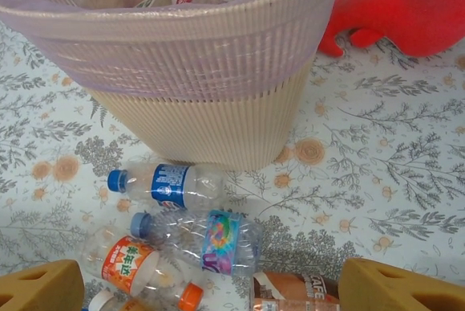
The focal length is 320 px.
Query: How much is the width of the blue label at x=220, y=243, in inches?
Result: About 1.4 in.
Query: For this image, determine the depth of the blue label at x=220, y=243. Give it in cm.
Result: About 35.2 cm.
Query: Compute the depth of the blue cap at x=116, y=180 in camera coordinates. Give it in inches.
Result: Somewhere near 16.5 in.
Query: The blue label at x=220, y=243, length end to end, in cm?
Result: 6.7 cm, roughly.
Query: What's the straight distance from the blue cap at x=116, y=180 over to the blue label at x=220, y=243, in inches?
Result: Roughly 6.5 in in a straight line.
